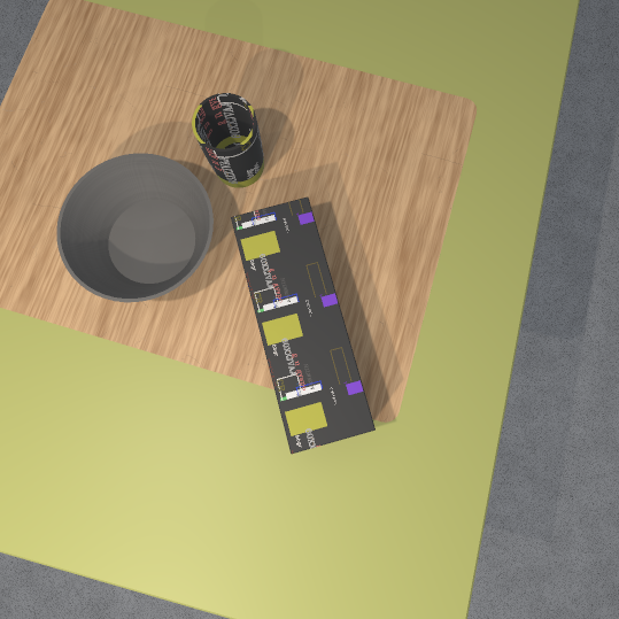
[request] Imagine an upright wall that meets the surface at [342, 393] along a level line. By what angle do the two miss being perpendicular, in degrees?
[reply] roughly 0 deg
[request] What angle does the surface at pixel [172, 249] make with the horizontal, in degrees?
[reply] roughly 0 deg
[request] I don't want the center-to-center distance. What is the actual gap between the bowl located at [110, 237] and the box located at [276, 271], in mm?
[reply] roughly 14 mm
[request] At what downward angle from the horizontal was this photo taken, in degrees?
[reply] roughly 79 deg
